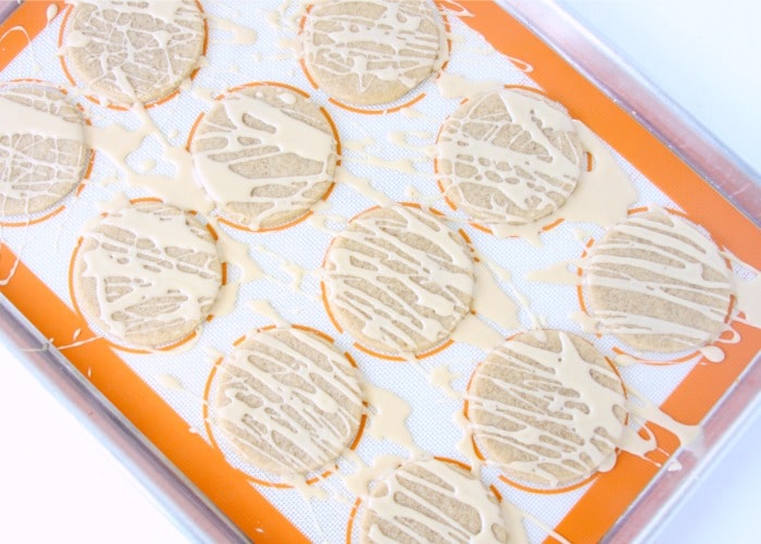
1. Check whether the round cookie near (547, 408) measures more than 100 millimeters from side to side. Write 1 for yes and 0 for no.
0
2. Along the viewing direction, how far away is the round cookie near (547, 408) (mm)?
574 millimeters.
